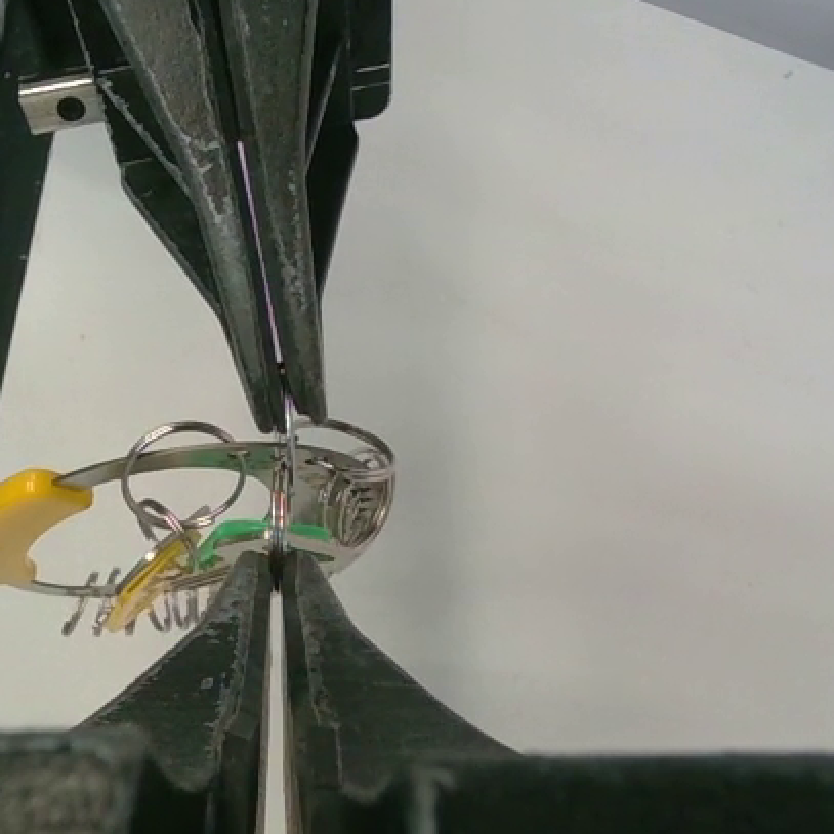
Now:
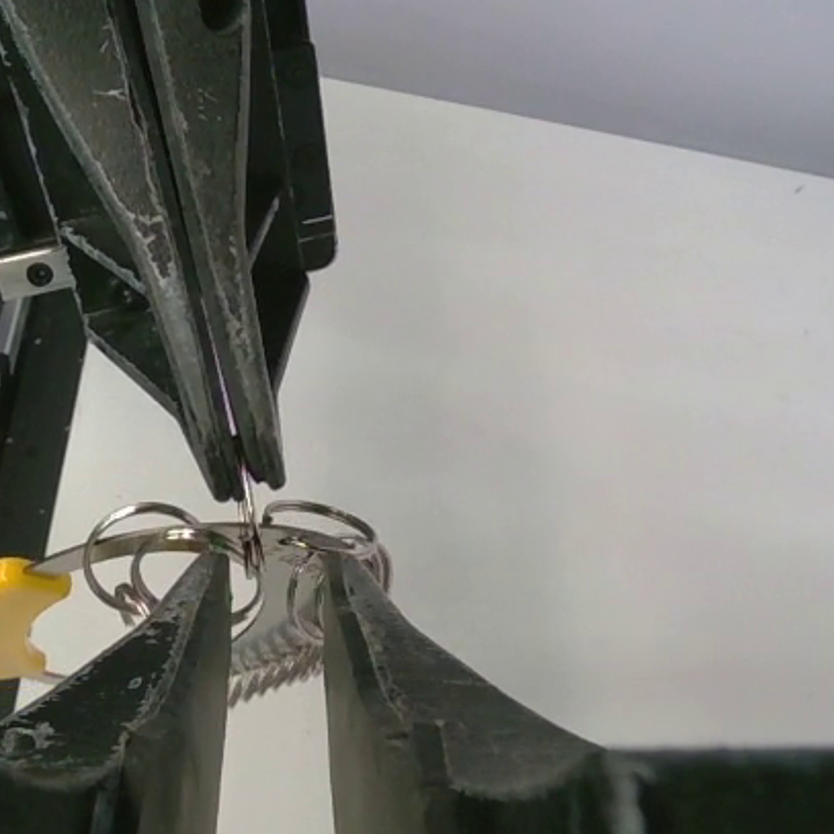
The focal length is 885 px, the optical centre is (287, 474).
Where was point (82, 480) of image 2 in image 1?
[41, 316]
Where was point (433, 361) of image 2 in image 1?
[415, 219]
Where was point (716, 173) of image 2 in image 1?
[710, 47]
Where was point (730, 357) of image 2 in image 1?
[706, 244]
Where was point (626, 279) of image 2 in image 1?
[613, 151]
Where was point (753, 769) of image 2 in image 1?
on the gripper
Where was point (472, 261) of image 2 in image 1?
[461, 114]
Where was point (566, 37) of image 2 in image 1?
out of view
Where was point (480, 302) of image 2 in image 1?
[467, 160]
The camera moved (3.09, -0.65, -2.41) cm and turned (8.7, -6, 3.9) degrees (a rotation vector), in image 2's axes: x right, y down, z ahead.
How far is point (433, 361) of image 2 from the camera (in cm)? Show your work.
Match in image 1: (415, 219)
Lens distortion: small
With the camera's turn undone = (415, 219) rotated by (-8.7, 6, -3.9) degrees = (493, 345)
Parallax in x = 493 − 433 = 60 px
Pixels from centre = 493 − 287 = 206 px
Depth = (focal length × move right − pixels from centre × move ahead) ÷ parallax = (885 × 3.09 − 206 × (-2.41)) ÷ 60 = (2734.65 − (-496.46)) ÷ 60 = 3231.11 ÷ 60 = 53.9 cm
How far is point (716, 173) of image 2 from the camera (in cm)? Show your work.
Match in image 1: (710, 47)
Lens distortion: small
With the camera's turn undone = (710, 47) rotated by (-8.7, 6, -3.9) degrees = (773, 155)
Parallax in x = 773 − 716 = 57 px
Pixels from centre = 773 − 287 = 486 px
Depth = (focal length × move right − pixels from centre × move ahead) ÷ parallax = (885 × 3.09 − 486 × (-2.41)) ÷ 57 = (2734.65 − (-1171.26)) ÷ 57 = 3905.91 ÷ 57 = 68.5 cm
